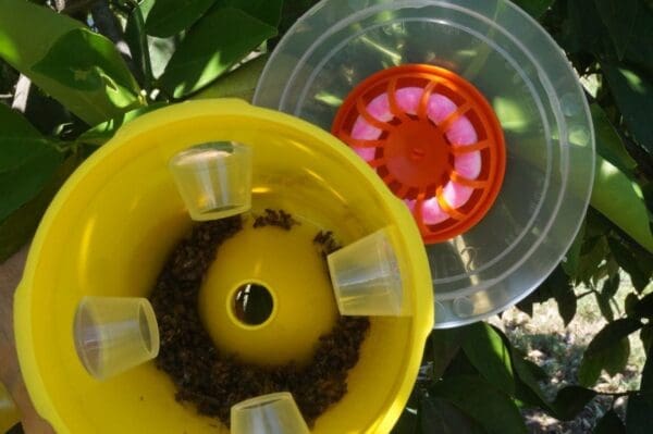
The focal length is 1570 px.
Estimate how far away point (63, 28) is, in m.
0.614
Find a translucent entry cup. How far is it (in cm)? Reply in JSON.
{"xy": [367, 276], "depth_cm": 59.5}
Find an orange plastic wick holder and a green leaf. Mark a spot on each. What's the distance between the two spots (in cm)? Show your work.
Orange plastic wick holder: pixel (429, 145), depth ≈ 64.4 cm
Green leaf: pixel (212, 49), depth ≈ 63.5 cm
Difference in the image plane ≈ 9.6 cm
Depth difference = 64.4 − 63.5 = 0.9 cm
Straight-line distance = √(difference in the image plane² + depth difference²) = √(9.6² + 0.9²) = 9.6 cm
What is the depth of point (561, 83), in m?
0.652
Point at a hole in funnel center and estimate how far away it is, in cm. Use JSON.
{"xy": [253, 304], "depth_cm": 65.8}
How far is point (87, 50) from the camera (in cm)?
60.4
